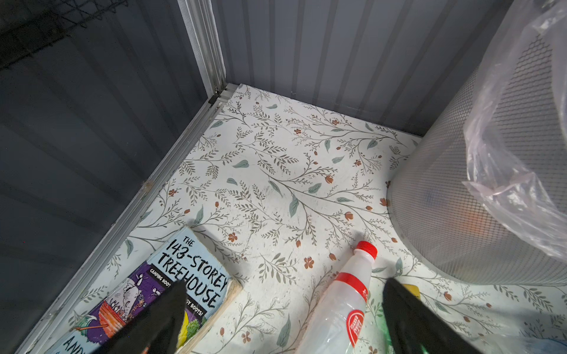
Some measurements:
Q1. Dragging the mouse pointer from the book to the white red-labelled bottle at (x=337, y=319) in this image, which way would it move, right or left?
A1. right

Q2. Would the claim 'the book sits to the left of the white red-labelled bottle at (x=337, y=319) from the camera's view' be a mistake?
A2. no

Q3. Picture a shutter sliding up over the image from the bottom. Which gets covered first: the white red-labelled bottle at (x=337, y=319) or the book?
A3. the white red-labelled bottle

